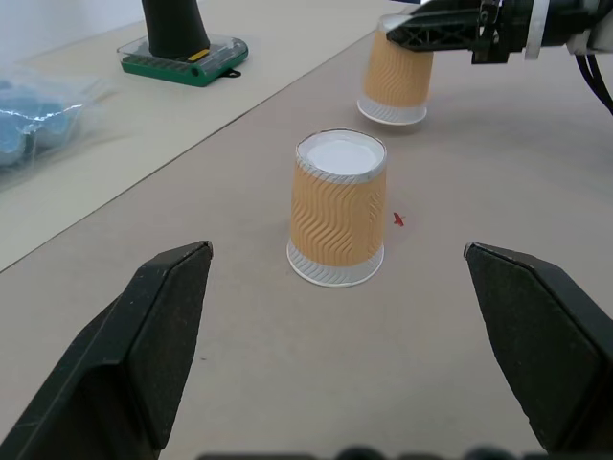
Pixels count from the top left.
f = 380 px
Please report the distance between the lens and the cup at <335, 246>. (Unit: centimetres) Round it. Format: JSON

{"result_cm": 22}

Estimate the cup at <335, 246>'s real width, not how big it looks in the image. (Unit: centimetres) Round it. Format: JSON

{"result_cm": 6}

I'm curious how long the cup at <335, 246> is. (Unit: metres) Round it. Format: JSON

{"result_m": 0.10}

